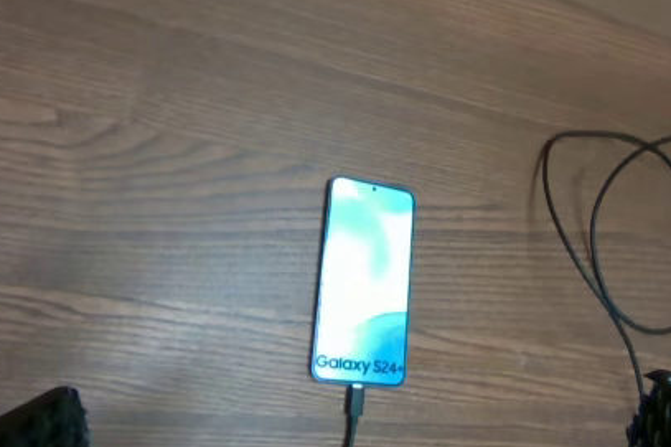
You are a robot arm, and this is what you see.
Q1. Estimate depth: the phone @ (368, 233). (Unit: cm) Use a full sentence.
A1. The depth of the phone @ (368, 233) is 42.8 centimeters.

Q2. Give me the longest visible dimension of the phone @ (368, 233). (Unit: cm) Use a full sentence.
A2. The overall length of the phone @ (368, 233) works out to 15.6 centimeters.

